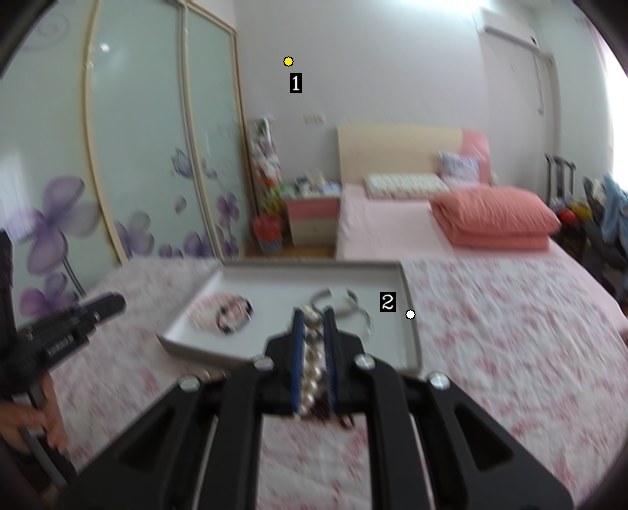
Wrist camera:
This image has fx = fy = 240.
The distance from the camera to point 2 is 28.2 cm.
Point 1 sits 170.9 cm from the camera.
